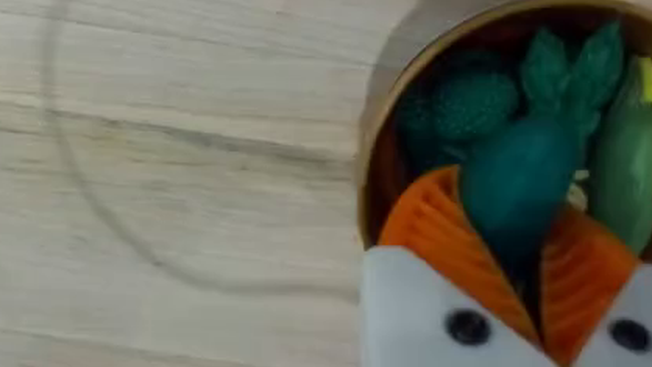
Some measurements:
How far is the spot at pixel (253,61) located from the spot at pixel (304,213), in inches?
3.3 inches.
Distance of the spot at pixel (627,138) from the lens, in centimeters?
21.2 centimeters.
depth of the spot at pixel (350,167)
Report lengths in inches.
11.9 inches.
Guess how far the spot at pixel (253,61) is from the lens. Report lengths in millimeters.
301 millimeters.
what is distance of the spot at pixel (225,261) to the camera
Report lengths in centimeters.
31.4 centimeters.
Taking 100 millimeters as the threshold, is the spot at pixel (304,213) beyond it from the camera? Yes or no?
Yes.
